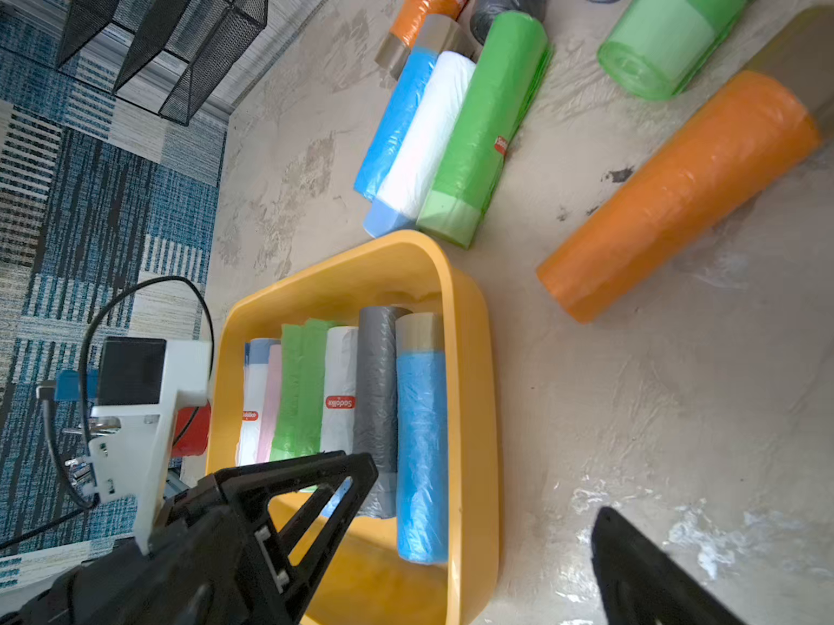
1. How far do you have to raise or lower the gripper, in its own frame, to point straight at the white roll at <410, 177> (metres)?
Go 0.05 m up.
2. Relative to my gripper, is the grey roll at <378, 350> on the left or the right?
Going by the photo, left.
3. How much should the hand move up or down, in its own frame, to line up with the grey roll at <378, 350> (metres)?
The gripper should go 0.06 m down.
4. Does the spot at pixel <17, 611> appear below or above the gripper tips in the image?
In the image, the spot at pixel <17, 611> is below the gripper tips.
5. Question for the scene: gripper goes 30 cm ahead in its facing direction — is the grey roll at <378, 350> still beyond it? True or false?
False.
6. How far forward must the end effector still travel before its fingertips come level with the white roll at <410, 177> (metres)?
Estimated 0.26 m.
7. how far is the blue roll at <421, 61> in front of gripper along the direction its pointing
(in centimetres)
Something like 31 cm.
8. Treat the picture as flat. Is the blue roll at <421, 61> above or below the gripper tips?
The blue roll at <421, 61> appears above the gripper tips in the picture.
